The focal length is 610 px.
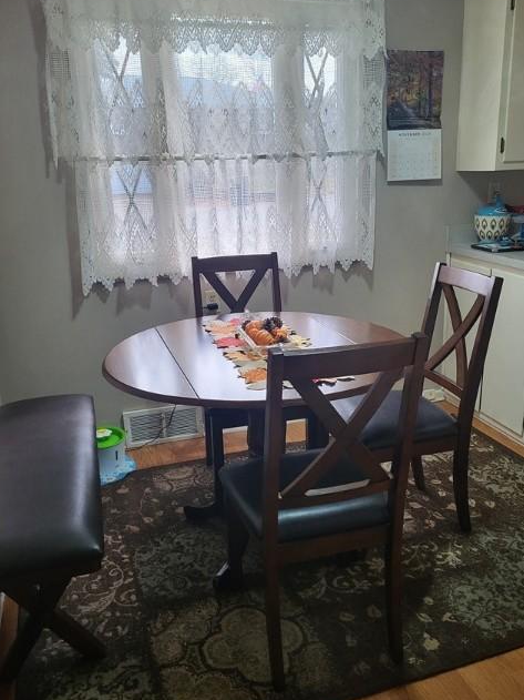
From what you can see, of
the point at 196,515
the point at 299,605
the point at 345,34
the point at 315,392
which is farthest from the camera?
the point at 345,34

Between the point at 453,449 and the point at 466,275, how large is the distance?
2.17ft

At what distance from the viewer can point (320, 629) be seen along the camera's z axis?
1.83 meters

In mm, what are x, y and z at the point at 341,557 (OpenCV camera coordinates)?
(283, 735, 2132)

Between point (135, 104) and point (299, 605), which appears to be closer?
point (299, 605)

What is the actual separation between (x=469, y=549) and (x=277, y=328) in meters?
1.06

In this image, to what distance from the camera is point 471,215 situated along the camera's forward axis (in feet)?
11.2

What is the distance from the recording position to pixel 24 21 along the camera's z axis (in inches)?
103

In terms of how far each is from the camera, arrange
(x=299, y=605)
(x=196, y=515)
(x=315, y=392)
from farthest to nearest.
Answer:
(x=196, y=515) > (x=299, y=605) > (x=315, y=392)

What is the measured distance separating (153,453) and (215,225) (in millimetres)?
1166

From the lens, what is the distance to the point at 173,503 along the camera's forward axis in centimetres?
259

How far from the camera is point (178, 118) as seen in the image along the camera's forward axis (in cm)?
282

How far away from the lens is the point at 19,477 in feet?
5.93

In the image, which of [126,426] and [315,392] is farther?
[126,426]

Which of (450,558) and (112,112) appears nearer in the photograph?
(450,558)

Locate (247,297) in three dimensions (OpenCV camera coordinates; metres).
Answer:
(-0.07, -0.24, 2.88)

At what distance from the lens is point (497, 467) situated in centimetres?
276

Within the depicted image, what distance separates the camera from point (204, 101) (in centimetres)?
284

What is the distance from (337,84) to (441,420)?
1775mm

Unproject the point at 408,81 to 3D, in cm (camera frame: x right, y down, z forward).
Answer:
(74, -136, 314)

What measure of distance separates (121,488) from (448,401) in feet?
6.37

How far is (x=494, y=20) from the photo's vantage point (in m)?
2.97

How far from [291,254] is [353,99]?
81cm
